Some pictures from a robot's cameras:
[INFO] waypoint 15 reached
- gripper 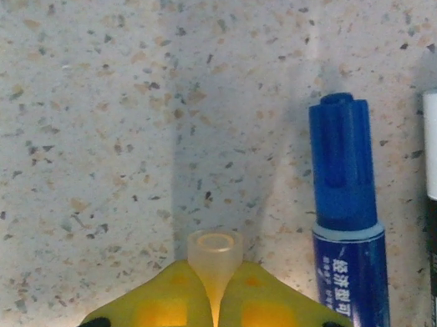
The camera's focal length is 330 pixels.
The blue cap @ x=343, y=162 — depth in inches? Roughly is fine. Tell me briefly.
Somewhere near 3 inches.
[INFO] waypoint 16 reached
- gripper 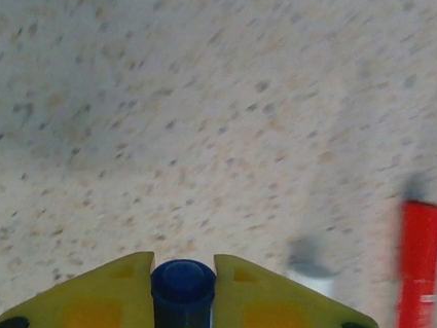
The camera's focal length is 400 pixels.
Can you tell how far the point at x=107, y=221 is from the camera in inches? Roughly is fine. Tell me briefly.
Somewhere near 5 inches.
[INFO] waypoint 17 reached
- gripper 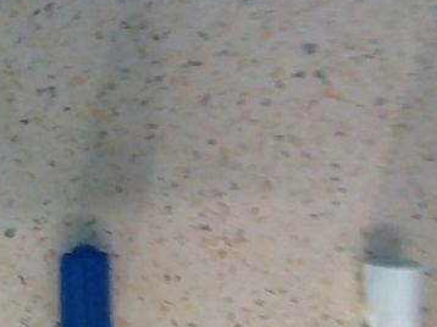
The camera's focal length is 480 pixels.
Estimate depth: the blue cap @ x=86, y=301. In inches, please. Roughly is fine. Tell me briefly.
5 inches.
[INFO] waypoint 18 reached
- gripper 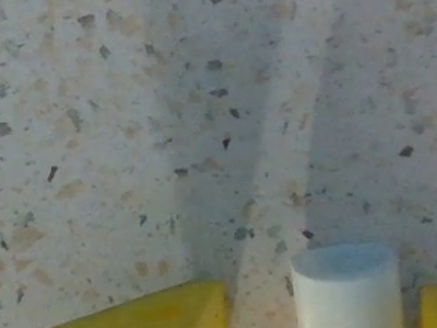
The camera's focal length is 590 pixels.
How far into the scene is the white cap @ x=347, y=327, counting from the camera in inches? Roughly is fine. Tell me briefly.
Around 3 inches.
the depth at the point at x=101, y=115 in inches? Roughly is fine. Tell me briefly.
Somewhere near 4 inches.
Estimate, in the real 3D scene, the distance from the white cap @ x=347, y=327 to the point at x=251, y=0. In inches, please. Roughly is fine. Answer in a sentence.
I get 2 inches.
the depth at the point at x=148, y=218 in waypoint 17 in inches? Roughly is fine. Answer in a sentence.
It's roughly 6 inches from the lens.
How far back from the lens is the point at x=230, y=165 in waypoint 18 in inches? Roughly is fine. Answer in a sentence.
That's 4 inches.
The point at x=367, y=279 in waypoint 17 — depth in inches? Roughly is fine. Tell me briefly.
About 6 inches from the camera.
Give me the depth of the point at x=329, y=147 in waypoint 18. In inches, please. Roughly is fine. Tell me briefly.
4 inches, roughly.
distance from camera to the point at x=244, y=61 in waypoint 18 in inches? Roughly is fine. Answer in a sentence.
The camera is 4 inches from the point at x=244, y=61 in waypoint 18.
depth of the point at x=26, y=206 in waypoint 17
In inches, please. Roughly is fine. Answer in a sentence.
I'd estimate 5 inches.
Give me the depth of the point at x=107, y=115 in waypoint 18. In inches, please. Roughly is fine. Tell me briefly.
Maybe 4 inches.
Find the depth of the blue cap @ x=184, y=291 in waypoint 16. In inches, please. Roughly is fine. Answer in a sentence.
It's roughly 3 inches from the lens.
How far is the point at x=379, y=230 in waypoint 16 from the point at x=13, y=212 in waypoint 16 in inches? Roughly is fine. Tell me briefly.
Approximately 6 inches.
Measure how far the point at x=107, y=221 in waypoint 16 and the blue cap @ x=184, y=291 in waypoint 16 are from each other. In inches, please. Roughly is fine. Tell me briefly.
Around 2 inches.
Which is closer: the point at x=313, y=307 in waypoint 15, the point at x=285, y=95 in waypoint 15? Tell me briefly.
the point at x=313, y=307 in waypoint 15
